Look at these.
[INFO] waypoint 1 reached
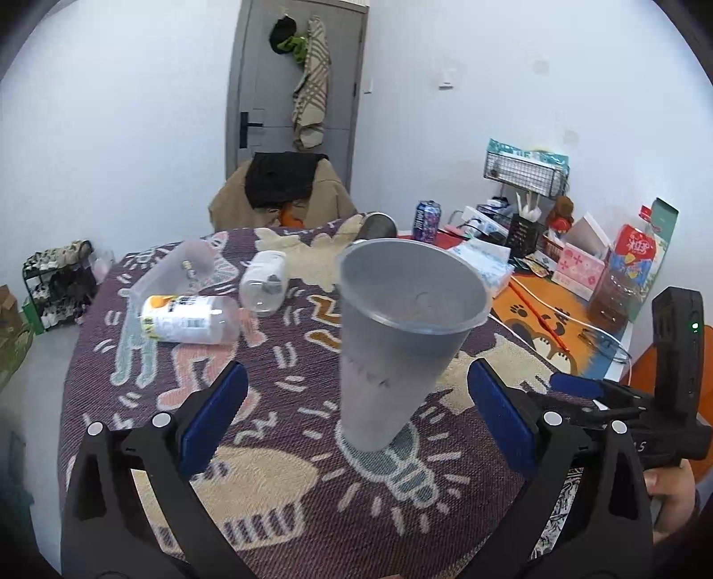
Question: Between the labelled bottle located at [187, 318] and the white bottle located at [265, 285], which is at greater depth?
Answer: white bottle

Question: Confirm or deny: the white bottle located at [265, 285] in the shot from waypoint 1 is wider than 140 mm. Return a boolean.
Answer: False

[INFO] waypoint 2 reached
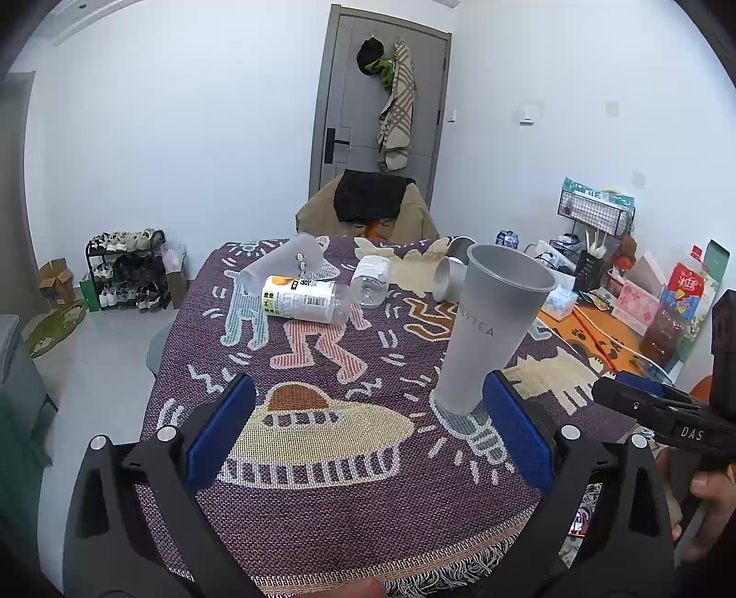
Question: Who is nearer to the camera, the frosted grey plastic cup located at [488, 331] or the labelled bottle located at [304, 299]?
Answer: frosted grey plastic cup

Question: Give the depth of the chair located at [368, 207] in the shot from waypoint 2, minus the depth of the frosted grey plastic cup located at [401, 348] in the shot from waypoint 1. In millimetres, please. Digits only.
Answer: 1005

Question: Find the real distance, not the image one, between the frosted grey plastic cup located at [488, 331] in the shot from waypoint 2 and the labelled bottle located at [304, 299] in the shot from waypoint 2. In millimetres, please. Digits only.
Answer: 262

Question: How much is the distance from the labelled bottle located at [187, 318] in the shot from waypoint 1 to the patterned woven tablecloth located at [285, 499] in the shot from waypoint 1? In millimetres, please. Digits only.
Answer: 229

